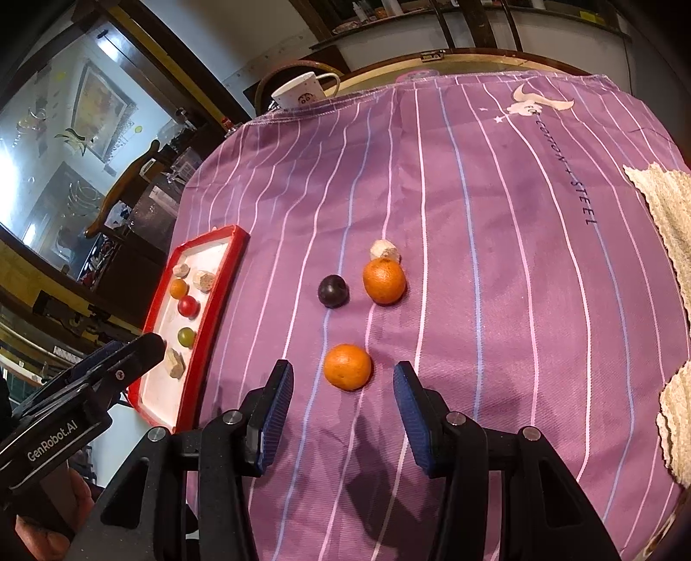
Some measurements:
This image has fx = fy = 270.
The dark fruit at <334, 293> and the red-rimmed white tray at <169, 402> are twenty-nine centimetres apart.
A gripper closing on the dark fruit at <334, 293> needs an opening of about three centimetres.
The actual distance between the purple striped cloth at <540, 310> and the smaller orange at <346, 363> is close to fifteen centimetres.
